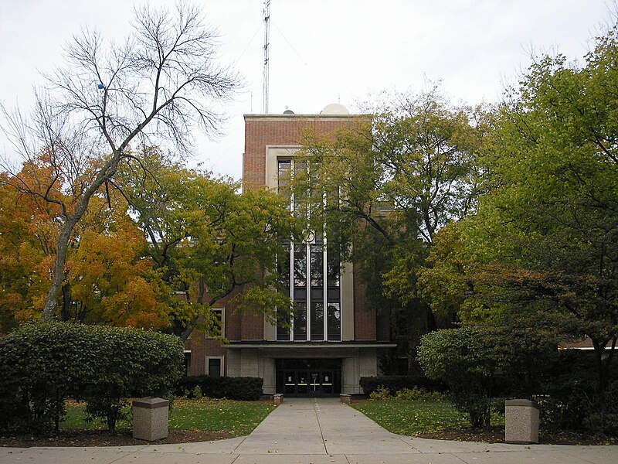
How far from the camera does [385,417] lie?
20688mm

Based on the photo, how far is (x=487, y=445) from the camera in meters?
12.1

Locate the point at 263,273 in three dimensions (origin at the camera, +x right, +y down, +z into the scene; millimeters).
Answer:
(-2840, 2554, 38031)

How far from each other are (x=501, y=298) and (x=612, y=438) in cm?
357

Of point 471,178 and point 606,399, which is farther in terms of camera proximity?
point 471,178

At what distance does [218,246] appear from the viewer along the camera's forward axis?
102 ft

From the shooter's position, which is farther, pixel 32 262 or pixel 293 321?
pixel 293 321

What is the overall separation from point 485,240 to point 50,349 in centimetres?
1525

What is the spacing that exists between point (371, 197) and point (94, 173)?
13.5 meters

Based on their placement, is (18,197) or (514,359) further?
(18,197)

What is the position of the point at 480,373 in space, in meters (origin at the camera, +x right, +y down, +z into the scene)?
(4.03, 3.32, 14.42)

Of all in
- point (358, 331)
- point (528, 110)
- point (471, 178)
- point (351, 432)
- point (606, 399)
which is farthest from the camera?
point (358, 331)

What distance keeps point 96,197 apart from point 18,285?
5252 mm

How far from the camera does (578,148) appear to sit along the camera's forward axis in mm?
19375

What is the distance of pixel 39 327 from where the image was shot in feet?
40.9

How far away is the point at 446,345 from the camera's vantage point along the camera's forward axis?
47.9 feet

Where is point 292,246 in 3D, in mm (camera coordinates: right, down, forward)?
(-1041, 895, 38562)

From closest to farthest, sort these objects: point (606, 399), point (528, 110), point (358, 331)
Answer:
point (606, 399)
point (528, 110)
point (358, 331)

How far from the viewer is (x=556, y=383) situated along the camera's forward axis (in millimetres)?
13883

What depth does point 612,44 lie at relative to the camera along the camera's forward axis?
19.9 meters

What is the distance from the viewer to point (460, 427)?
15328 mm

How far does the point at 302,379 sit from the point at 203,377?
279 inches

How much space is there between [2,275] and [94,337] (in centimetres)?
1735
